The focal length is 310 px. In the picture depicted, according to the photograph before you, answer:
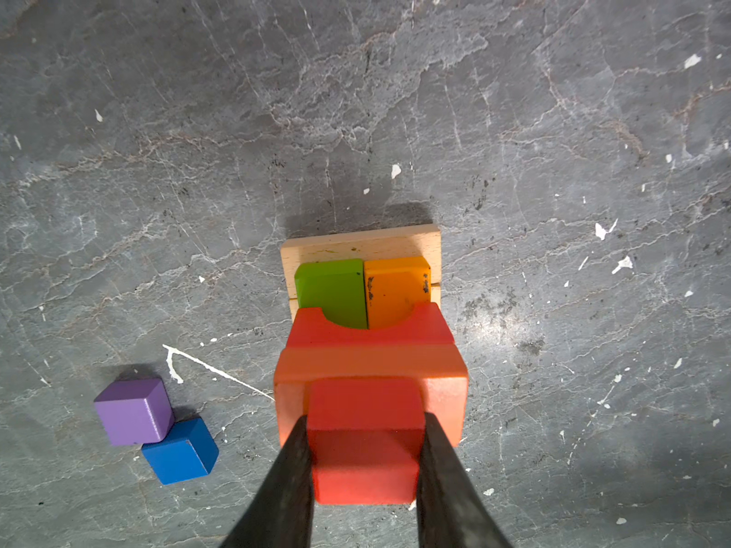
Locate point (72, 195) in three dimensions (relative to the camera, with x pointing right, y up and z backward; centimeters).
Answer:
(-13.8, 3.5, -14.5)

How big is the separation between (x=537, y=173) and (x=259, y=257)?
0.469 ft

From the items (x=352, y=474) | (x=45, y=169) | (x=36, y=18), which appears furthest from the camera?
(x=45, y=169)

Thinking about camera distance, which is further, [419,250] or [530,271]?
[530,271]

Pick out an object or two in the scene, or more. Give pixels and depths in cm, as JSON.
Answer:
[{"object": "red cube", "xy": [363, 466], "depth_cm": 8.4}]

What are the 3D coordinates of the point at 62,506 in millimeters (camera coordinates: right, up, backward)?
(-205, -147, -218)

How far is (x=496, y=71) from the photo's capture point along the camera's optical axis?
13.0 centimetres

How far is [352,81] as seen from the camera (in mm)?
130

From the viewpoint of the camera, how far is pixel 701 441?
213 mm

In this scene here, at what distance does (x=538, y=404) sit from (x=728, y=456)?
15.2cm

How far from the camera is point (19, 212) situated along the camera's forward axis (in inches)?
5.78

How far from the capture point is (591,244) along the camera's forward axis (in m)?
0.160

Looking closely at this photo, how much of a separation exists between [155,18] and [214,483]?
24.8cm

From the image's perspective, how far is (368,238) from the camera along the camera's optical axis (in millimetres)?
144

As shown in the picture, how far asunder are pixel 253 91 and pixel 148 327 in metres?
0.130

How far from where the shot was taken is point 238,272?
0.526 feet

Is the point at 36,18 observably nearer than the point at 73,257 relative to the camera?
Yes

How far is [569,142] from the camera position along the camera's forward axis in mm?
142
